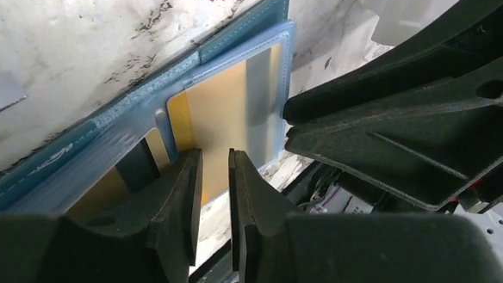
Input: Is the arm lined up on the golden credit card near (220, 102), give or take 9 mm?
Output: No.
